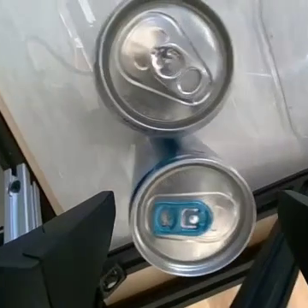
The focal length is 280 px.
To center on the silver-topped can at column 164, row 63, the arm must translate left.
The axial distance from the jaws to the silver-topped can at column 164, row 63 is 2.2 cm.
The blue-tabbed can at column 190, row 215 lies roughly 1.5 cm from the fingertips.
